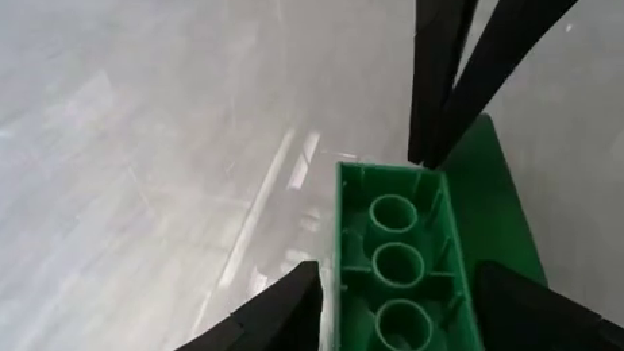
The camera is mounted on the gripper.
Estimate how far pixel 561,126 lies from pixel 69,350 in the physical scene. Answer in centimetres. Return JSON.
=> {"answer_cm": 18.7}
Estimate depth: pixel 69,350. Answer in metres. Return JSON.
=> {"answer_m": 0.115}
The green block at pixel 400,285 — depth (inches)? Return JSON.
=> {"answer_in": 3.9}
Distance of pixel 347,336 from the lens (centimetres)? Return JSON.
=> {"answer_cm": 9.9}
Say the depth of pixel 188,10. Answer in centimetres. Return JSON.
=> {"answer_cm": 23.0}
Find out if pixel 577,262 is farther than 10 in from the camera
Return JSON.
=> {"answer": false}
